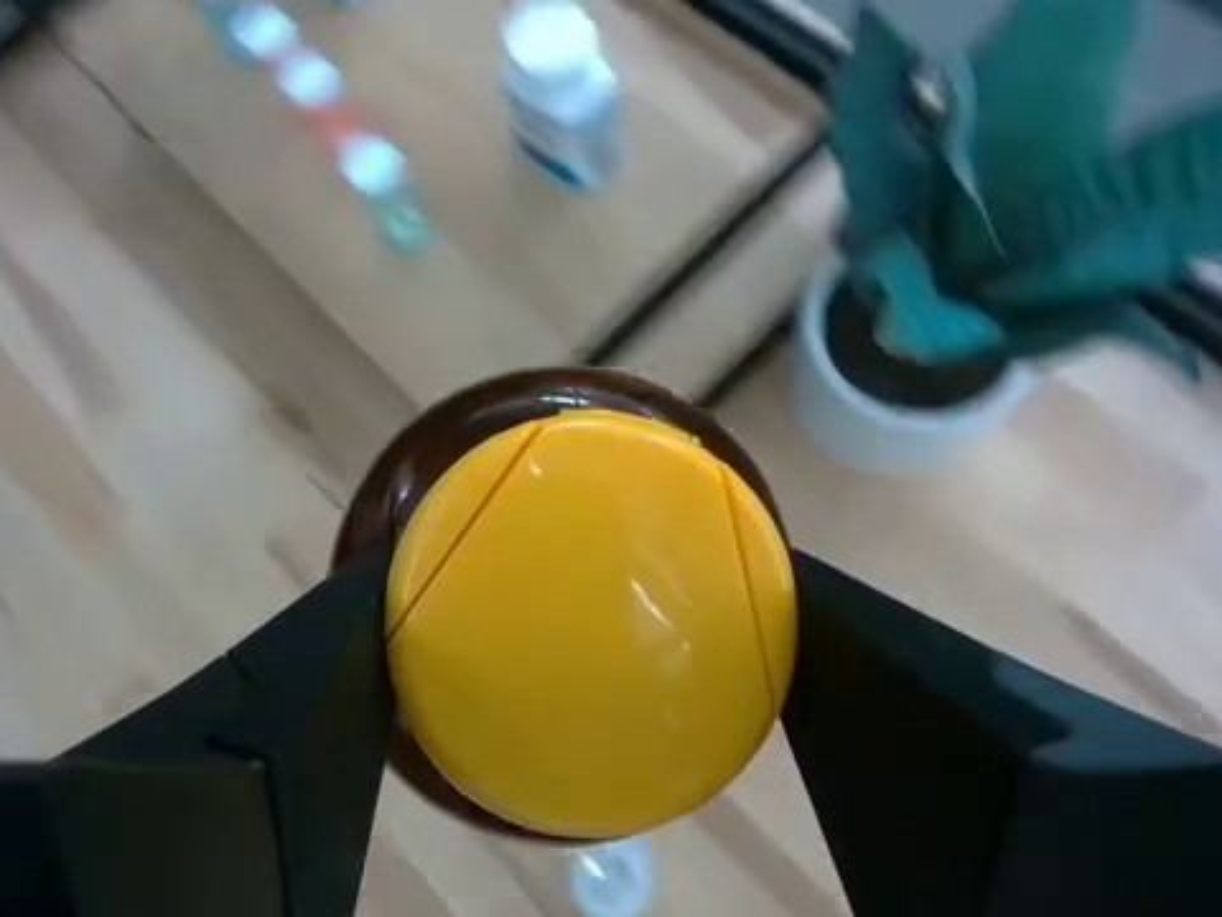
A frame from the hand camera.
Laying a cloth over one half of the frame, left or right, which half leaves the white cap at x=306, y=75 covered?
left
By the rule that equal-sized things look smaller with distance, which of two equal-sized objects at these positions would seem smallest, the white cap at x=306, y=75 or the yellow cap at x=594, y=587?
the white cap
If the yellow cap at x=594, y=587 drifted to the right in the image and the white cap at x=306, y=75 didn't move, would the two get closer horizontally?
no
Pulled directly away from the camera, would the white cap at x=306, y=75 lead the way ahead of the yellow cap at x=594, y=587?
yes
